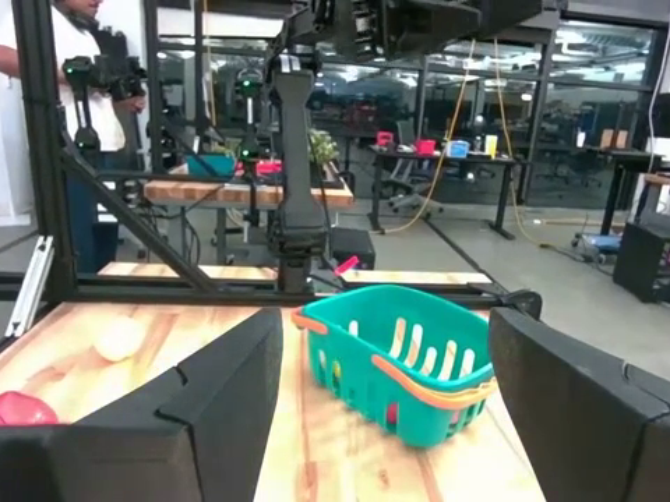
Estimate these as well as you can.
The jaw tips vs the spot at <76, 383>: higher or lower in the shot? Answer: The jaw tips are higher in the shot.
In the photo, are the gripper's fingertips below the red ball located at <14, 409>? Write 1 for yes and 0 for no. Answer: 0.
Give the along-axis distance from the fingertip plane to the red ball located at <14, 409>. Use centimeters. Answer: It's 21.8 cm.
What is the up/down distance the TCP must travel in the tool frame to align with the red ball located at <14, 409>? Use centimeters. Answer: Moving 21.1 cm down aligns it.
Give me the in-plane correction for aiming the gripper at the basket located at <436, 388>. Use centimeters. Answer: Roughly 6.1 cm to the right and 21.1 cm down.
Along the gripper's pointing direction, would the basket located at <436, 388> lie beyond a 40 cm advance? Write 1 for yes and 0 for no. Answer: 0
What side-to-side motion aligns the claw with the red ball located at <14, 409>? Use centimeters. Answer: Close to 30.9 cm to the left.
